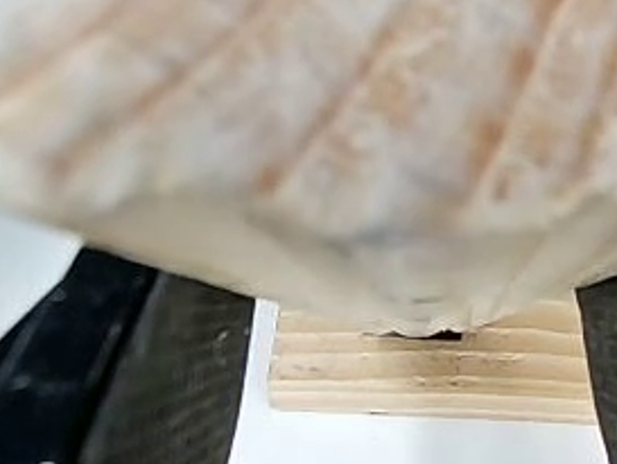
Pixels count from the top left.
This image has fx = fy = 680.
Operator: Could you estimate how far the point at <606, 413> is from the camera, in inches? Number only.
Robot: 3.5
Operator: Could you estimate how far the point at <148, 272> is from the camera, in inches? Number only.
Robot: 2.7
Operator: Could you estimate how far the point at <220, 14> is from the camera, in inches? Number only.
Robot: 2.2
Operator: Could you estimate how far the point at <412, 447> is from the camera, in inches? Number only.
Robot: 10.4
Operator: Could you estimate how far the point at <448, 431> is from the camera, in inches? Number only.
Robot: 10.5
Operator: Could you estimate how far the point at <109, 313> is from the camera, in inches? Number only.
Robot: 2.6
